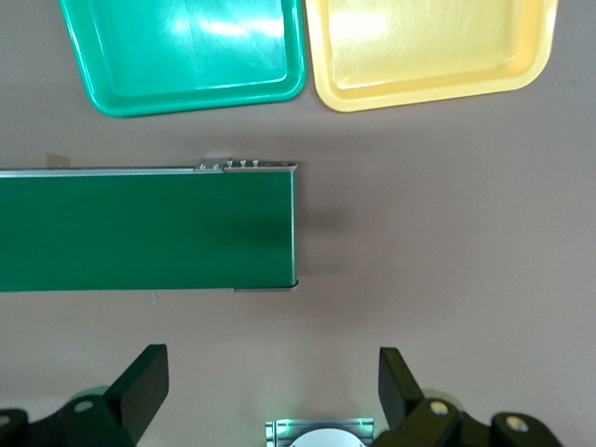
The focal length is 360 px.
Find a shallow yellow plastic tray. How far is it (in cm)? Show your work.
Position in the image: (384, 53)
Opposite edges: (313, 55), (548, 55)
Apparent span = 548 - 313 = 235 px
Physical span ≈ 26.3 cm
Depth = focal length × physical span / apparent span = 360 × 26.3 / 235 = 40.3 cm
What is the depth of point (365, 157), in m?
0.465
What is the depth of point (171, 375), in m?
0.598
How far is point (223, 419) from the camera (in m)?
0.640
